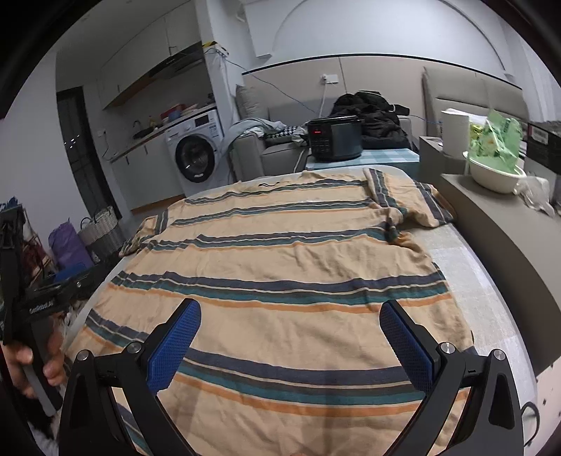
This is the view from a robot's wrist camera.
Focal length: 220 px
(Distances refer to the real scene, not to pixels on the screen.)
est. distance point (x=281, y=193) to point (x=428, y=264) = 332 millimeters
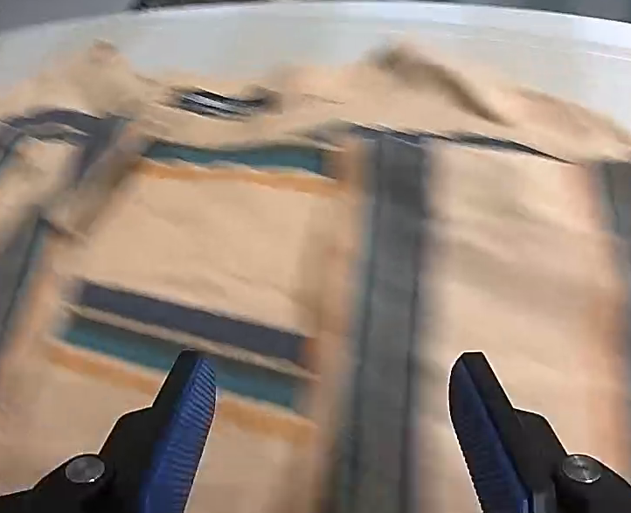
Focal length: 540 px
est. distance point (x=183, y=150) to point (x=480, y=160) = 149 millimeters
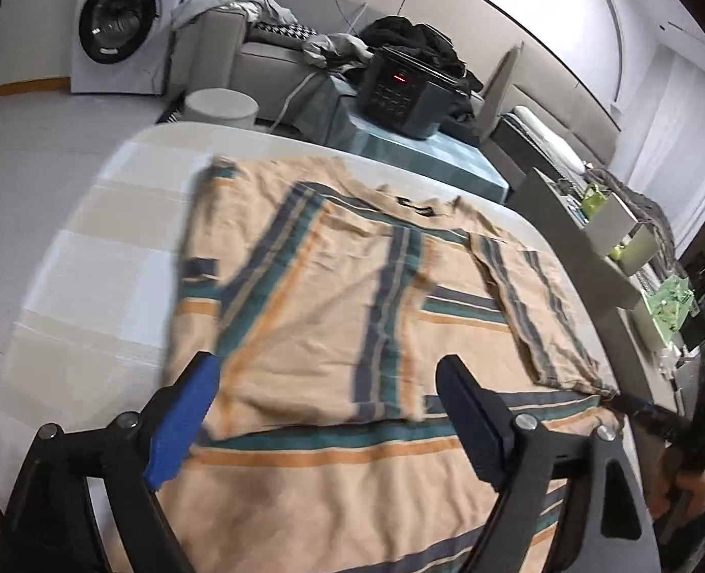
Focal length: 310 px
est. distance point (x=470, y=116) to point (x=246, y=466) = 1611 millimeters
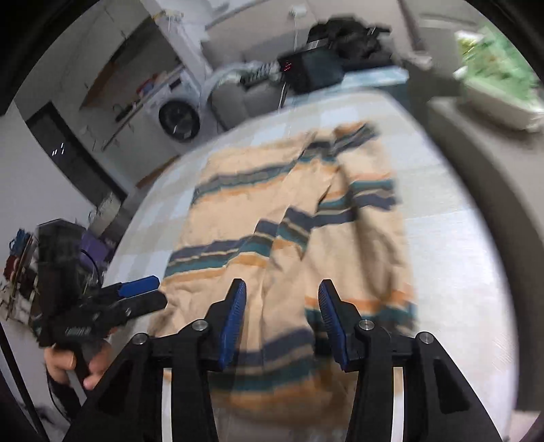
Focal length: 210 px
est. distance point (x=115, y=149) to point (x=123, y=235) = 1646 millimeters
